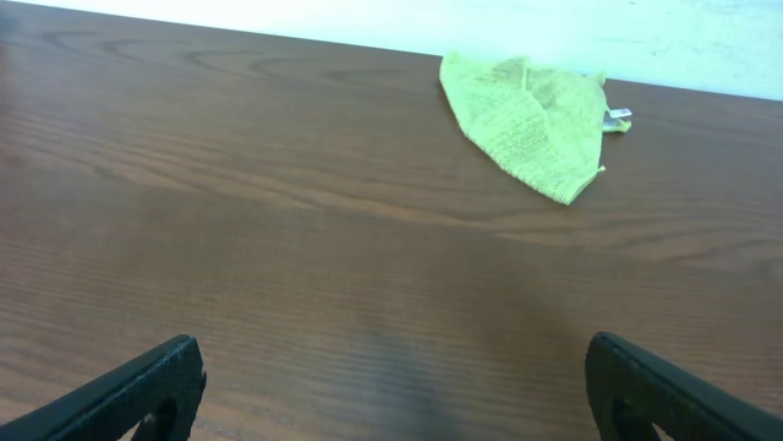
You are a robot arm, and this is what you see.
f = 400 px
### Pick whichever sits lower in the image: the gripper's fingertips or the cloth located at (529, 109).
the gripper's fingertips

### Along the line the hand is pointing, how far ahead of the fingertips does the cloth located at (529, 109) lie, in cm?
about 34.0 cm

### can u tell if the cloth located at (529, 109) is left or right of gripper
right

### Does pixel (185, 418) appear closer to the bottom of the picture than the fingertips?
yes

